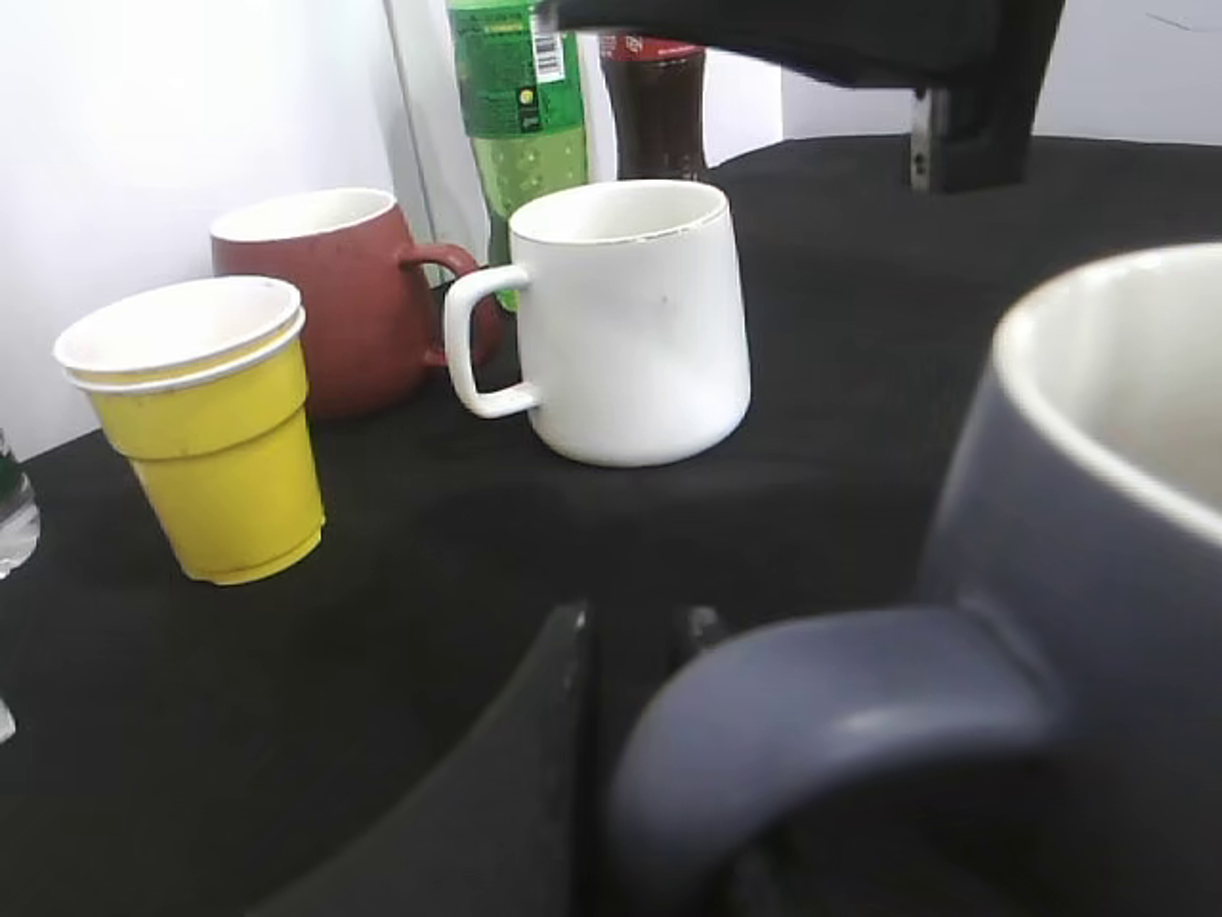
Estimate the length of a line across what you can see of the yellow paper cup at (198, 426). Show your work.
True size ~ 10.2 cm
Opposite edges: (170, 286), (229, 582)
Size in the image = sqrt((229 - 170)**2 + (582 - 286)**2) = 302 px
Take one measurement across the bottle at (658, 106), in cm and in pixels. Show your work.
True size ~ 5.2 cm
Opposite edges: (613, 106), (701, 106)
Size in the image = 701 - 613 = 88 px
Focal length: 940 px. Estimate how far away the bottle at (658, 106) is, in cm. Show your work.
Depth = focal length * true size / size in the image = 940 * 5.2 / 88 = 55.5 cm
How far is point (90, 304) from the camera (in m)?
0.425
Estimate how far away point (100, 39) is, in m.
0.408
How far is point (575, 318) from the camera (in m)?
0.327
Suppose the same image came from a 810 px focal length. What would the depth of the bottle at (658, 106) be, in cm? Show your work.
Depth = focal length * true size / size in the image = 810 * 5.2 / 88 = 47.9 cm
